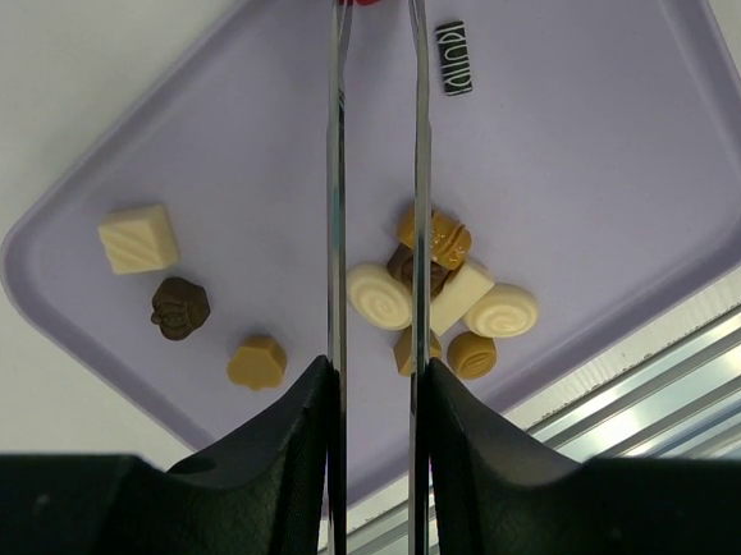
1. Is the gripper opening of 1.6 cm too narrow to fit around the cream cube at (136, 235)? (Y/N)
Y
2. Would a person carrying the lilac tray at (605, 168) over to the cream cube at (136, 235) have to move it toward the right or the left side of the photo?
left
